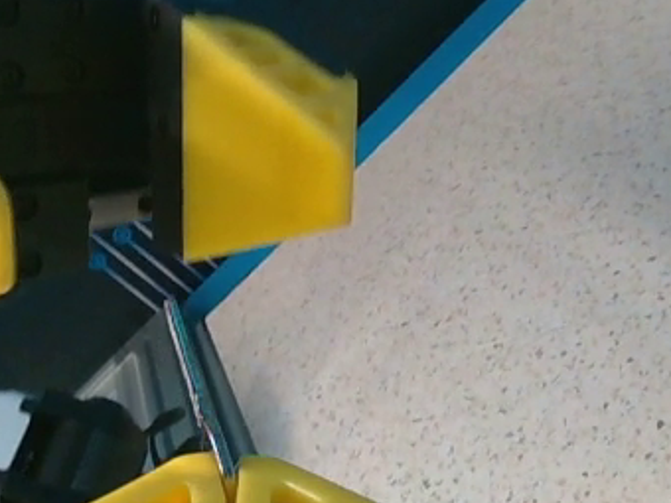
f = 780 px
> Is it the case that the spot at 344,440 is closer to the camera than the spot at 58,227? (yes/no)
no
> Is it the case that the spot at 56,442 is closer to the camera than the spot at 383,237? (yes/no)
yes
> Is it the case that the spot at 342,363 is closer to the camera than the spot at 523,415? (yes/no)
no
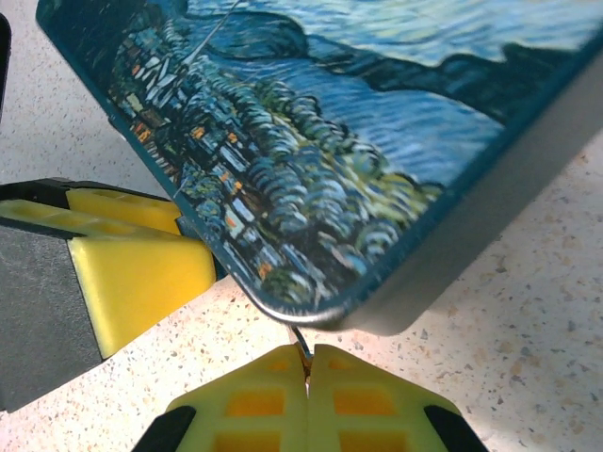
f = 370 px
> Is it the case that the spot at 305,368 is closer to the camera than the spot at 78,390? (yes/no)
yes
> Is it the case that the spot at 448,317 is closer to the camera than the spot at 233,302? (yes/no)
yes
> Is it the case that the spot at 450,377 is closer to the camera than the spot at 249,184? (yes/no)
no
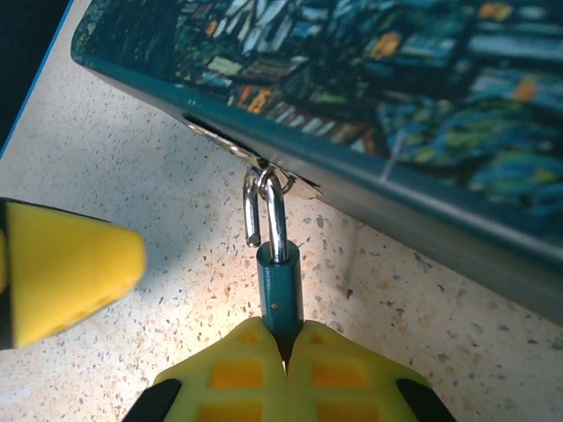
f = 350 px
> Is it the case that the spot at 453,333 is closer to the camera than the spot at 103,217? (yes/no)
yes
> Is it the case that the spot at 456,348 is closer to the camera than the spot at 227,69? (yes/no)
no
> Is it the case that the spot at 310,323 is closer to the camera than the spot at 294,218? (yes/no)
yes
